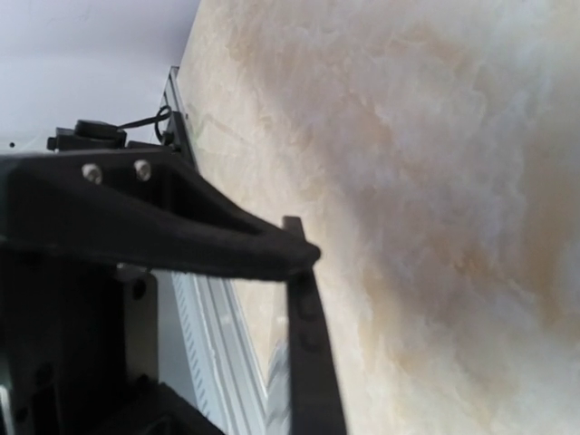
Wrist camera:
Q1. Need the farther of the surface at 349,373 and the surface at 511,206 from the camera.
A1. The surface at 349,373, I'd say.

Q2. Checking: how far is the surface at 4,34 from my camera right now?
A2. Approximately 54.4 centimetres.

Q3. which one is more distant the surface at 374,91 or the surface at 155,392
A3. The surface at 374,91 sits farther back.

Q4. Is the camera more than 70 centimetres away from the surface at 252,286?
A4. no

